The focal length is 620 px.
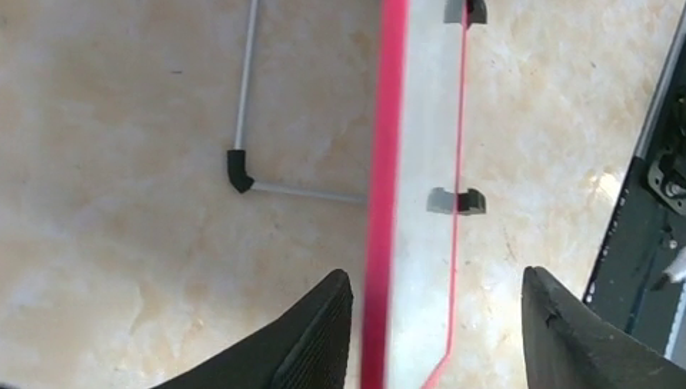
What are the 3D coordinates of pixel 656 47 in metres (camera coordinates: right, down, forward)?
(0.316, -0.149, 0.585)

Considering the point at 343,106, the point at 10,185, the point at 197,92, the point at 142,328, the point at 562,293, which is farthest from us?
the point at 343,106

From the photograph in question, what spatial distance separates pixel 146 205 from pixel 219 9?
4.85 inches

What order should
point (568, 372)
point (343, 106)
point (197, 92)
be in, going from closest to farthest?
point (568, 372) < point (197, 92) < point (343, 106)

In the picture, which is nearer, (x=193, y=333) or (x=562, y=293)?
(x=562, y=293)

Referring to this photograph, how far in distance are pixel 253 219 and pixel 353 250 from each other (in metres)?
0.070

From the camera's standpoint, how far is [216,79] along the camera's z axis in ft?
1.236

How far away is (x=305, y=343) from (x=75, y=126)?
281 millimetres

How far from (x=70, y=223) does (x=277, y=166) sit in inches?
4.57

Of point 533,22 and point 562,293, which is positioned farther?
point 533,22

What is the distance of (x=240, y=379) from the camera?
0.086 m

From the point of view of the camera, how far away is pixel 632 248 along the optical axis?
0.537 metres

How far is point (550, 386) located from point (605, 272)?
1.515ft

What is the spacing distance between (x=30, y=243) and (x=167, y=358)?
0.295 ft

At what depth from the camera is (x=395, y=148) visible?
155 millimetres

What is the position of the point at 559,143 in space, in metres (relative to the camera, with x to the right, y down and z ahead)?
(0.185, -0.043, 0.507)

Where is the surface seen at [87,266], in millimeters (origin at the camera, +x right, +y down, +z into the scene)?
(-129, 37, 338)

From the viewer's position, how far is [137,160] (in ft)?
1.158

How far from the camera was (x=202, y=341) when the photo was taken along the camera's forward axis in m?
0.360

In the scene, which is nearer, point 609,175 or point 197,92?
point 197,92

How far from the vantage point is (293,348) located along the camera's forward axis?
9.6 centimetres

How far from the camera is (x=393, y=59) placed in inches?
6.22

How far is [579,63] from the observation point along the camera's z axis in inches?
20.77
